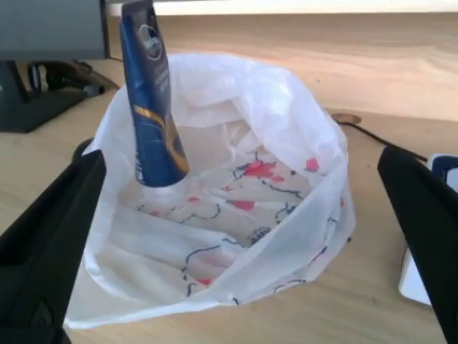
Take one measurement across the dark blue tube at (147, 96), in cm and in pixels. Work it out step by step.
Actual size: about 17.3 cm
Opposite edges: (130, 3), (165, 187)
Apparent size = sqrt((165 - 130)^2 + (187 - 3)^2) = 187 px
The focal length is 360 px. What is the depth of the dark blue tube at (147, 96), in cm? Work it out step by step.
Depth = focal length * actual size / apparent size = 360 * 17.3 / 187 = 33.3 cm
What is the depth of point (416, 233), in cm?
9.9
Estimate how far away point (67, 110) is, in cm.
66.9
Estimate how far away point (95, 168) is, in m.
0.109
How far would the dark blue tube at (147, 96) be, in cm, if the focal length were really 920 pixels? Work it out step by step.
Depth = focal length * actual size / apparent size = 920 * 17.3 / 187 = 85.1 cm
